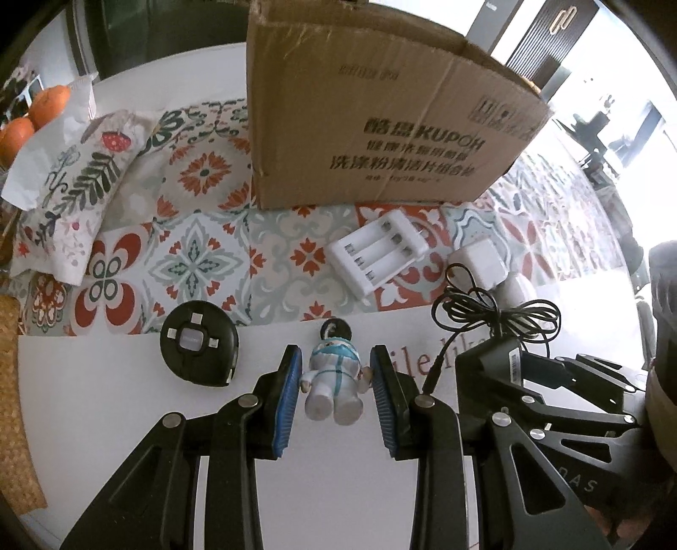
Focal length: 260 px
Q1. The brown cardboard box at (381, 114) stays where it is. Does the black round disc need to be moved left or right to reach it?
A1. Right.

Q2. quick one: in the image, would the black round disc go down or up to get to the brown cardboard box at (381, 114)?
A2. Up.

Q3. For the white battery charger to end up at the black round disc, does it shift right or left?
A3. Left.

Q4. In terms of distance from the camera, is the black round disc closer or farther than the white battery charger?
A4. Closer.

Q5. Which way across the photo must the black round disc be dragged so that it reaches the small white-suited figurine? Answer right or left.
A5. Right.

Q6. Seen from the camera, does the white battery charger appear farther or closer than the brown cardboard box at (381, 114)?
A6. Farther.

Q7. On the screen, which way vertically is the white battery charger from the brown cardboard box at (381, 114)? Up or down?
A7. Down.

